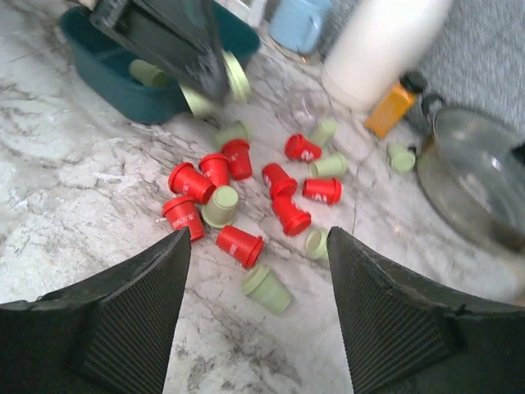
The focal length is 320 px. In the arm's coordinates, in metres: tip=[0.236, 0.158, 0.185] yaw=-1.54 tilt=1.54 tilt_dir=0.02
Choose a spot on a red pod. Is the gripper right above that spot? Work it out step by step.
Red pod: pixel (280, 182)
Where the gripper would land: (195, 337)
Gap right in the image ≈ 0.070 m
Gap up in the image ≈ 0.167 m
Image right, in the arm's axes = (cos(yaw), sin(yaw)) = (cos(-1.54), sin(-1.54)) = (0.031, -1.000)
Image up, in the arm's axes = (-sin(yaw), cos(yaw)) = (1.000, 0.031)
Move = gap right × image right + gap up × image up = 0.070 × (0.031, -1.000) + 0.167 × (1.000, 0.031) = (0.169, -0.065) m
New position = tip + move = (0.236, 0.158) + (0.169, -0.065) = (0.405, 0.093) m
Distance to move = √(0.169² + (-0.065)²) = 0.181 m
Lined up (within 0.02 m)? 0.181 ≥ 0.02, so no
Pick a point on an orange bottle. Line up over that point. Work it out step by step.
Orange bottle: pixel (402, 98)
Where the gripper would land: (195, 337)
Gap right in the image ≈ 0.255 m
Gap up in the image ≈ 0.345 m
Image right, in the arm's axes = (cos(yaw), sin(yaw)) = (cos(-1.54), sin(-1.54)) = (0.031, -1.000)
Image up, in the arm's axes = (-sin(yaw), cos(yaw)) = (1.000, 0.031)
Move = gap right × image right + gap up × image up = 0.255 × (0.031, -1.000) + 0.345 × (1.000, 0.031) = (0.353, -0.244) m
New position = tip + move = (0.236, 0.158) + (0.353, -0.244) = (0.589, -0.086) m
Distance to move = √(0.353² + (-0.244)²) = 0.429 m
Already lined up (within 0.02 m)? 0.429 ≥ 0.02, so no
